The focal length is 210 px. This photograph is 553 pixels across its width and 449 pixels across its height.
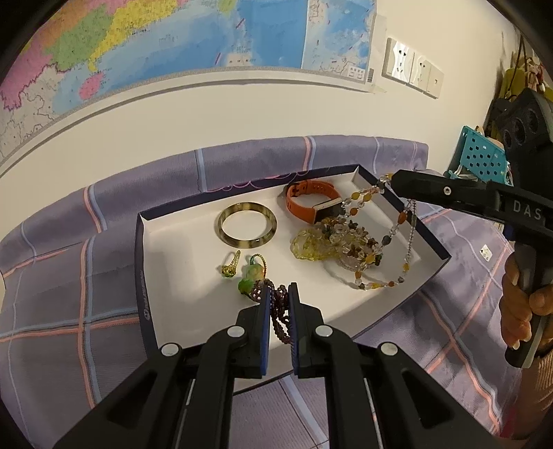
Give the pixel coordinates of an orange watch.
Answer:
(313, 204)

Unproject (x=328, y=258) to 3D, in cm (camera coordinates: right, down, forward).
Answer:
(5.1, 2.0, 20.6)

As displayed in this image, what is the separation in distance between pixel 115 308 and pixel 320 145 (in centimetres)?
35.5

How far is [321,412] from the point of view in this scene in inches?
4.51

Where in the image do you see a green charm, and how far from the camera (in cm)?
(251,276), 17.7 cm

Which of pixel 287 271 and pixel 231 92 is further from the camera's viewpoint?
pixel 231 92

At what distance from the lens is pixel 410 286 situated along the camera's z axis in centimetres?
19.0

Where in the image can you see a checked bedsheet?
[69,276]

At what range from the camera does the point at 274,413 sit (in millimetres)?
113

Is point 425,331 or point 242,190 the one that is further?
point 242,190

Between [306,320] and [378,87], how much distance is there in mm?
421

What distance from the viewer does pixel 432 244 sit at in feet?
0.673

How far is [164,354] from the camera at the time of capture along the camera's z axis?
0.206 ft

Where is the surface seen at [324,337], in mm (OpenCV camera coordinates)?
(18, 38, 75)

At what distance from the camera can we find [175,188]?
10.16 inches

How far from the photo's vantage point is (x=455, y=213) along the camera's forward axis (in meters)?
0.294

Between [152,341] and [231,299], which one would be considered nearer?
[152,341]

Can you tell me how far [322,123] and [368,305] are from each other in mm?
291

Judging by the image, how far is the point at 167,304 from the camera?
16.0cm

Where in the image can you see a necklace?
(397,228)

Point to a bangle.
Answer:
(247, 225)

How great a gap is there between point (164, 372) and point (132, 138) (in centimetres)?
27.4

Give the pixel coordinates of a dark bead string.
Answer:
(280, 318)
